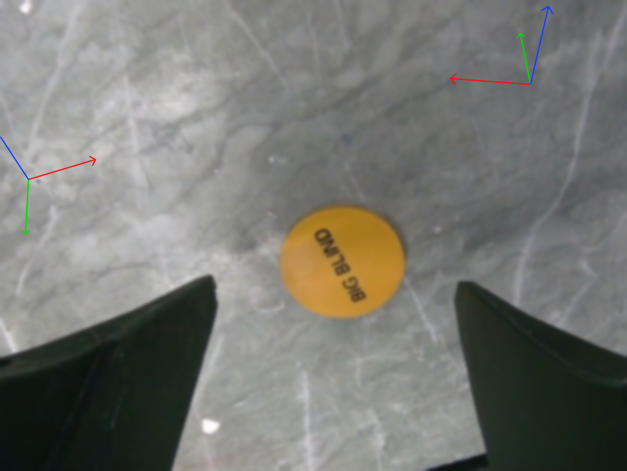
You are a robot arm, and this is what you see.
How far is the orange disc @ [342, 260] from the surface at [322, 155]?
4.1 cm.

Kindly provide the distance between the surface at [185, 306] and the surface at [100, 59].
8.4 cm.

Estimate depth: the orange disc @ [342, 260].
16.4 cm.

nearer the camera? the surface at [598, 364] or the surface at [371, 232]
The surface at [598, 364].

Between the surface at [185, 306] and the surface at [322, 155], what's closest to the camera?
The surface at [185, 306].

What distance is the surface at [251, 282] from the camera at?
17.4 cm.

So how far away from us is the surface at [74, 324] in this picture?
18.8 cm.

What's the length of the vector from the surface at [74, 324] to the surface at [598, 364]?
19.2 cm.

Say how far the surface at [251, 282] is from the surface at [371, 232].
5.3 cm.

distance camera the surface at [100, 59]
14.2 cm.

